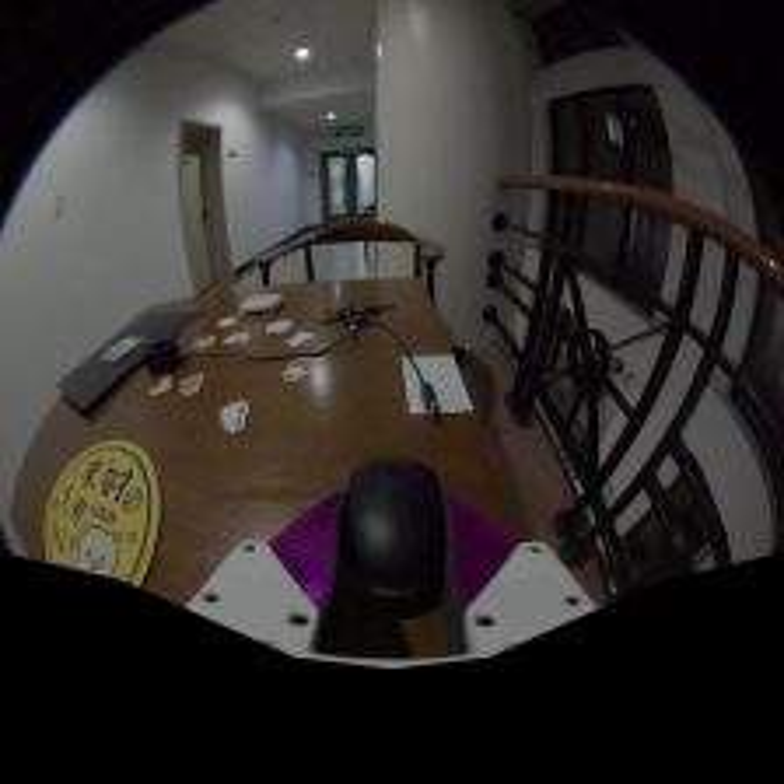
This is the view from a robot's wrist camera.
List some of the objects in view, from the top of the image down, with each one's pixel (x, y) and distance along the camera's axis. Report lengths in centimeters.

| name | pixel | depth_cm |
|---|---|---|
| wooden chair | [428, 253] | 85.9 |
| small paper sticker | [299, 369] | 34.0 |
| small paper sticker | [194, 383] | 31.6 |
| black cable | [428, 393] | 28.7 |
| white paper sheet | [453, 397] | 29.9 |
| small paper sticker | [232, 418] | 27.0 |
| purple round fan | [481, 547] | 10.4 |

